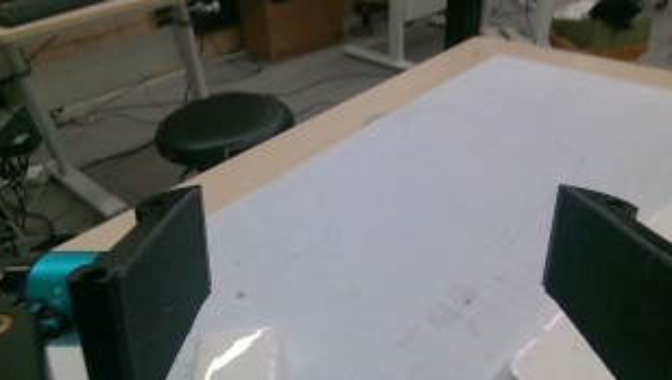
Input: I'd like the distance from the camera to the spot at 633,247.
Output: 77 millimetres.
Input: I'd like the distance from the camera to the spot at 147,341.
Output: 73 millimetres.
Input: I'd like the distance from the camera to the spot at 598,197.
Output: 94 millimetres.
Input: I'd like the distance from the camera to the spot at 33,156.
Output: 1867 millimetres.
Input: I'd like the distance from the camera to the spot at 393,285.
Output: 319 millimetres.
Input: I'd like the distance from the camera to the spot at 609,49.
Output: 2008 millimetres.
